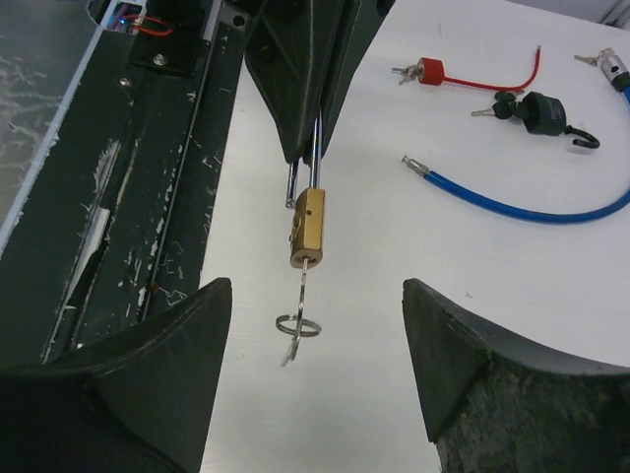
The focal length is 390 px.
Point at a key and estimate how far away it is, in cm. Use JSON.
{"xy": [502, 110], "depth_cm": 52.5}
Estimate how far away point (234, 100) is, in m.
0.459
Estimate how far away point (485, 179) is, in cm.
47.2
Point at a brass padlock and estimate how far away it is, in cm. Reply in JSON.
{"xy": [307, 232], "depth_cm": 14.7}
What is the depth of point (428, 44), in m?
0.570
